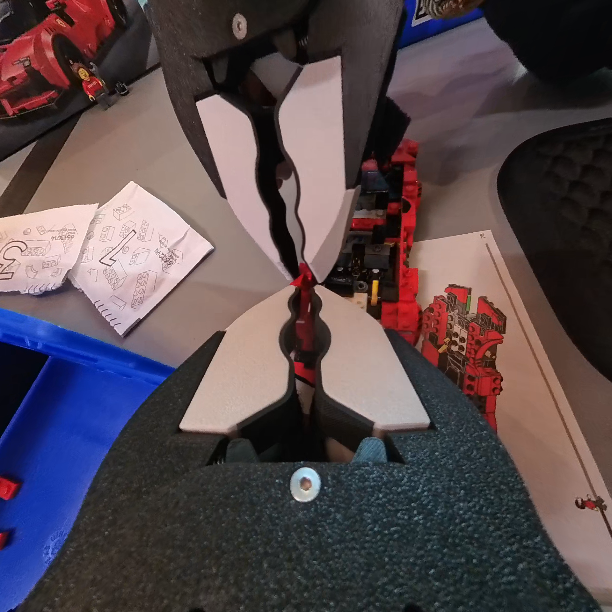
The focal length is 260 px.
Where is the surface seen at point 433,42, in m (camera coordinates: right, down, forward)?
(0.132, -0.272, 0.265)

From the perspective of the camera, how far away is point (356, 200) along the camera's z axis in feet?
0.374

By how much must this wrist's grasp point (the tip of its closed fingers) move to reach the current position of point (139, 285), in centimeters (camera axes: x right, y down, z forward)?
(-12.9, -0.7, 5.5)

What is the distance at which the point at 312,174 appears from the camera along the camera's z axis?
4.18 inches

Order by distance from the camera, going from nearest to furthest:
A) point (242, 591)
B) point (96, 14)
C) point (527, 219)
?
point (242, 591) < point (527, 219) < point (96, 14)

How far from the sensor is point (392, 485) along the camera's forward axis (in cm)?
4.9

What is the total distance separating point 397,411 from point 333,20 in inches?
4.60

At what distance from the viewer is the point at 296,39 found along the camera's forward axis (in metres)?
0.085

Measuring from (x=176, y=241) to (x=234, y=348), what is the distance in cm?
15.6

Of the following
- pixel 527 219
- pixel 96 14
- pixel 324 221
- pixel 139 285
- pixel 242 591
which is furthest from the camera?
pixel 96 14

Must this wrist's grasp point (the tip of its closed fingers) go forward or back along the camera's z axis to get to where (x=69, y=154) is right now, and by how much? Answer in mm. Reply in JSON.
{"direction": "forward", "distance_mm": 152}

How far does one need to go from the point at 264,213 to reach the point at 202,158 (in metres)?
0.038

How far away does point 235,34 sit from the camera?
8.7 centimetres

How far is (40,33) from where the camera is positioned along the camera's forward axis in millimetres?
271

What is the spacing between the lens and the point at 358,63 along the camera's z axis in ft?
0.268

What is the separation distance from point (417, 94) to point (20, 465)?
16.36 inches

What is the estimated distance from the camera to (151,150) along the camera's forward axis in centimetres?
27.3

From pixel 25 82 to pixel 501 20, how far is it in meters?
0.458

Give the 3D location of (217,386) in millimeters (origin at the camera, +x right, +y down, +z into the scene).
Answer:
(-26, 23, 75)

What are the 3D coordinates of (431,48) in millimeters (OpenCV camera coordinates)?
(128, -262, 261)

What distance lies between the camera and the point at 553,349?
13.9cm

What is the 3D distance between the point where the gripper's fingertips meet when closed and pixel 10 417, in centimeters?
21.4

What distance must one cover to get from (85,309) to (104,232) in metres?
0.072

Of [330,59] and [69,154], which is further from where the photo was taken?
[69,154]

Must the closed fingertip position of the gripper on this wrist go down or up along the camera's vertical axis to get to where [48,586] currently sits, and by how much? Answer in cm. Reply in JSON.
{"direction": "down", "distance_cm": 5.4}

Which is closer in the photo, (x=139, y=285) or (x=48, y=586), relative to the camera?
(x=48, y=586)

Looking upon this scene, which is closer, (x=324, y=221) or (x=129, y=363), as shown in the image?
(x=129, y=363)
